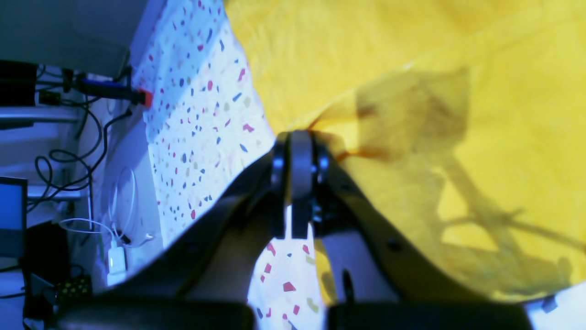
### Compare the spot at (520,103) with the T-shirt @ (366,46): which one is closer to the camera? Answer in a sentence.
The spot at (520,103) is the nearer one.

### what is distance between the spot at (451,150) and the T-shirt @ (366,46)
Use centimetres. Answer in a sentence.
I'd say 9 cm.

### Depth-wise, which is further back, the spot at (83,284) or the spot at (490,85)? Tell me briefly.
Looks like the spot at (83,284).

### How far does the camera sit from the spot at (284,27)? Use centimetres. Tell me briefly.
Close to 23 cm.

